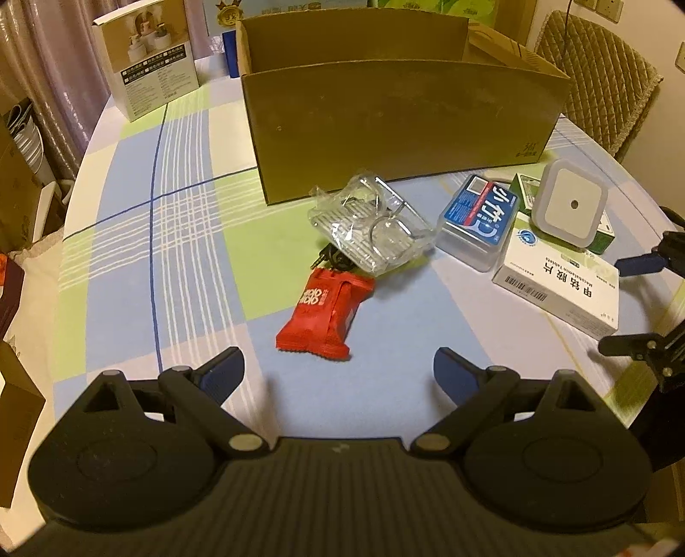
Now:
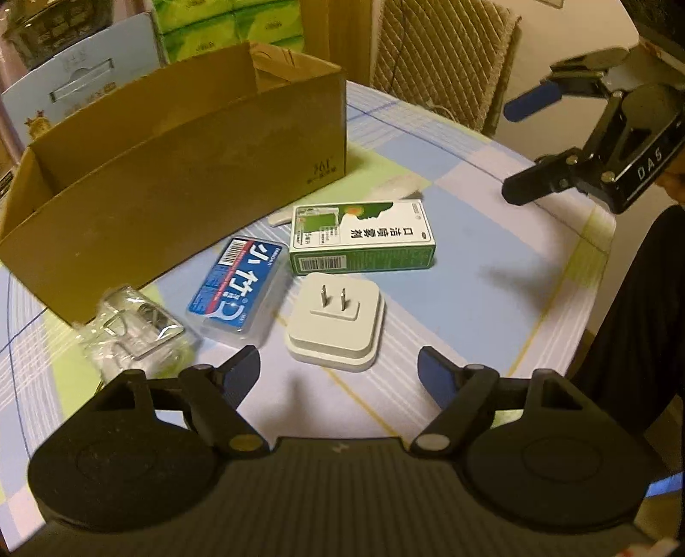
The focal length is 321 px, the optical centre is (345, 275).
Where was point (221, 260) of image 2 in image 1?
[469, 188]
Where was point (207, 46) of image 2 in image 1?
[414, 5]
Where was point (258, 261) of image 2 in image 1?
[502, 200]
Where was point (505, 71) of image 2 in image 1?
[639, 122]
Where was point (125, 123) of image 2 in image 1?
[344, 40]
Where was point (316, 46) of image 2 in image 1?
hidden
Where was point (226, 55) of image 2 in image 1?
[449, 22]
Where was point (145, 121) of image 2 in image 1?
[362, 46]
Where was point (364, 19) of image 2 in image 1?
[522, 30]
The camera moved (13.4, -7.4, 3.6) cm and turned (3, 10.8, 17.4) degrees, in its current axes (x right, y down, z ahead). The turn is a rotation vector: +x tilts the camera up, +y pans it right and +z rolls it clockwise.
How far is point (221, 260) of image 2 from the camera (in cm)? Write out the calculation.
Same point in image 1: (469, 188)
Lens distortion: too large to triangulate
Depth ≈ 24.8 cm
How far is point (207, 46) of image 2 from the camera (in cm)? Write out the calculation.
Same point in image 1: (414, 5)
Lens distortion: too large to triangulate
Depth ≈ 41.4 cm
